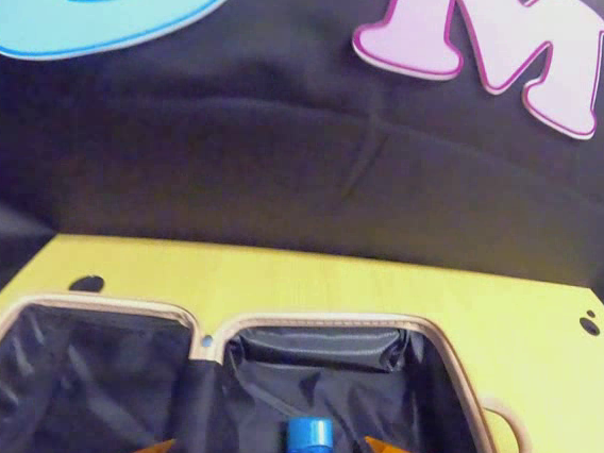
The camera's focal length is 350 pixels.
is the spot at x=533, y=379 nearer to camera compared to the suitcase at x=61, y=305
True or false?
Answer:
false
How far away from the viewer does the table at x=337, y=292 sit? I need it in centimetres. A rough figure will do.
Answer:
about 48 centimetres
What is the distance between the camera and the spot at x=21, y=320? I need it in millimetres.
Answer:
about 269 millimetres
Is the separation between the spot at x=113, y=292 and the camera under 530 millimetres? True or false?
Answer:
true
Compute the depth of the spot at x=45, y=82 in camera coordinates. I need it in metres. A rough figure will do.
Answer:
about 0.28 metres
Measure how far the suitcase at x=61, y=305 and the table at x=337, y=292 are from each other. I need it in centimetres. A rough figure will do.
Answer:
about 36 centimetres
